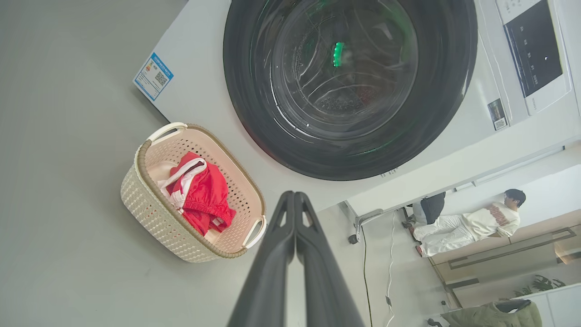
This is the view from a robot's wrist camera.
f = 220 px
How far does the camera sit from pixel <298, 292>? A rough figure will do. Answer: 699 millimetres
